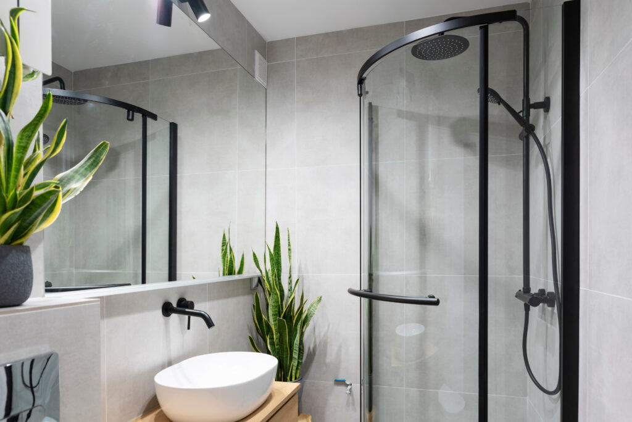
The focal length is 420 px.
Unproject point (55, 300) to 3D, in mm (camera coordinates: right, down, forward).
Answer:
(-549, 188, 893)

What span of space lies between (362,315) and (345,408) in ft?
2.88

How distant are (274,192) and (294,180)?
15cm

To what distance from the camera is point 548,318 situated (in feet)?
4.47

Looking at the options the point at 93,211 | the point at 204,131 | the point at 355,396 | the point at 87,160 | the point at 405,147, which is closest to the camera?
the point at 87,160

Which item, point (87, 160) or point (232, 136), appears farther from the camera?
point (232, 136)

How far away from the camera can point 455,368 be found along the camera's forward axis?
142 centimetres

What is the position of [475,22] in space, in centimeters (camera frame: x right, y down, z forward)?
(52, -62, 138)

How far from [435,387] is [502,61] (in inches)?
44.0

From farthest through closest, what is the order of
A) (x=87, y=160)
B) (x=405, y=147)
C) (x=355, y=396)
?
(x=355, y=396) → (x=405, y=147) → (x=87, y=160)

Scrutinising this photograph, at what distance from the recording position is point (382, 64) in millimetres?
1662

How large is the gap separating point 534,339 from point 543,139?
0.65 m

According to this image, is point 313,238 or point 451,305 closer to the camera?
point 451,305

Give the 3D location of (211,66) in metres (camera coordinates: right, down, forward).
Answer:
(-0.51, -0.70, 2.06)

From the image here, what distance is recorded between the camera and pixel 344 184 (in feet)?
8.10

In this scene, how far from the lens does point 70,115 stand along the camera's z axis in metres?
1.25

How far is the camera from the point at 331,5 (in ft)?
7.53

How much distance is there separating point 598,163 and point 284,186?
1713 mm

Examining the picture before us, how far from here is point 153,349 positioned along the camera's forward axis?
5.08 feet

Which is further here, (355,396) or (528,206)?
(355,396)

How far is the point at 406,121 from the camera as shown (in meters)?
1.56

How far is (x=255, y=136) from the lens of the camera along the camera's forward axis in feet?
8.19

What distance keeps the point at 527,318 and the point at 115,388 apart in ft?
4.43
